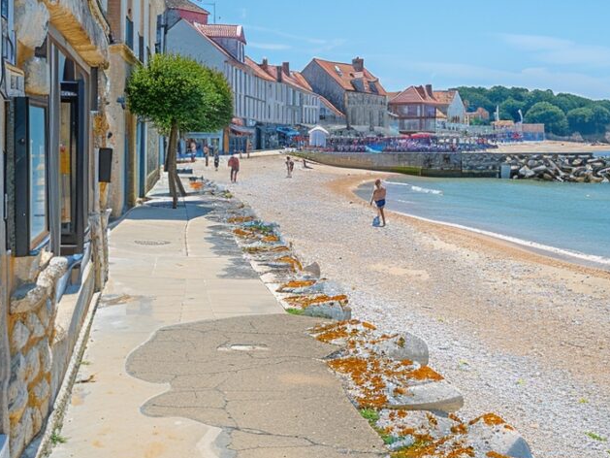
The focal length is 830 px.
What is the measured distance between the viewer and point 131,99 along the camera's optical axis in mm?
24992

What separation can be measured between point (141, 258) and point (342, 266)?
22.5 feet

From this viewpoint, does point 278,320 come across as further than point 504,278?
No

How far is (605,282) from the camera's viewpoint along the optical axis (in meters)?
19.9

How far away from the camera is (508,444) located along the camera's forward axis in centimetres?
583

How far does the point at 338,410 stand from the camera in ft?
21.4

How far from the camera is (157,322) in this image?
972 centimetres

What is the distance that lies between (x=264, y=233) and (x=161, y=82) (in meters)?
8.11

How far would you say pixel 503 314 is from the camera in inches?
621

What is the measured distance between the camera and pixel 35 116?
228 inches

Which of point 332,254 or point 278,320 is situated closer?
point 278,320

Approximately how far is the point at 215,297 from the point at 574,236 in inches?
915

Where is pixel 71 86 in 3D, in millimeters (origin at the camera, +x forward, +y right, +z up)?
(8377, -2269, 1400)

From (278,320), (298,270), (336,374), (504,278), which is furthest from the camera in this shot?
(504,278)

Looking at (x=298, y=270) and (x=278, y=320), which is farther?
(x=298, y=270)

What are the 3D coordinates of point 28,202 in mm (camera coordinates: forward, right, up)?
(4808, -1518, 154)

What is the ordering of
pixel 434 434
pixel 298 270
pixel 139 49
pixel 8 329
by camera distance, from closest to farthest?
1. pixel 8 329
2. pixel 434 434
3. pixel 298 270
4. pixel 139 49

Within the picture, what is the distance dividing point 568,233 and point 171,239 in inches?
785

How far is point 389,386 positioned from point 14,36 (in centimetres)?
412

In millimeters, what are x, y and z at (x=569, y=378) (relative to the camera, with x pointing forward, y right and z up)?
(11401, 3719, -2115)

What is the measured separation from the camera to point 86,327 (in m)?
9.13

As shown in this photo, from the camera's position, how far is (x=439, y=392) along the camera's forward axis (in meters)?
7.03

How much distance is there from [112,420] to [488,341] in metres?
8.20
